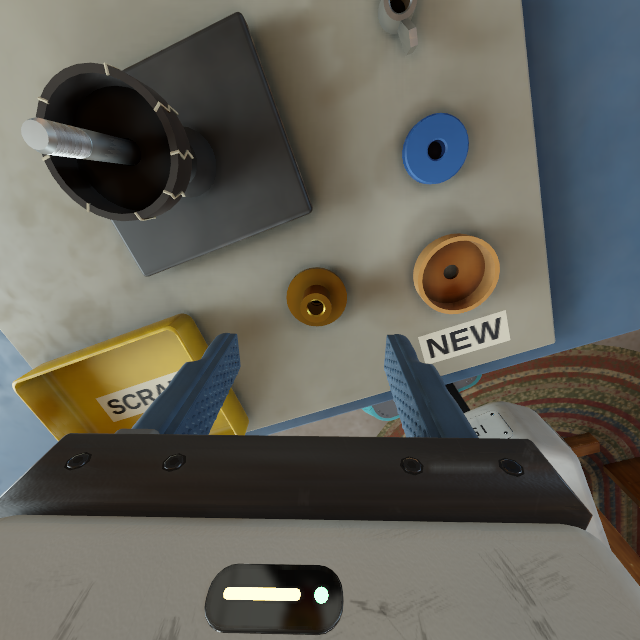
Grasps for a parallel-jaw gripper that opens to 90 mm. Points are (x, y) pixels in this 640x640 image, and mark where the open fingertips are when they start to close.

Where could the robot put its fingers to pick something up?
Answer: [[277, 290], [358, 301]]

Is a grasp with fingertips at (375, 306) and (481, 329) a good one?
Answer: No

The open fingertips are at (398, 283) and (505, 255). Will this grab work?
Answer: Yes

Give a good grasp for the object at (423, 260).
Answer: [[418, 314], [488, 225]]

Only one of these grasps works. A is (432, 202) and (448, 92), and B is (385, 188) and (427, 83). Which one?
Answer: A

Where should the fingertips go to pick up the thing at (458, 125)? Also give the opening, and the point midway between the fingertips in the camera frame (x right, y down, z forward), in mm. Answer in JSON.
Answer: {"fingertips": [[422, 97], [441, 199]], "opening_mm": 62, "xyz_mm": [73, -110, 205]}

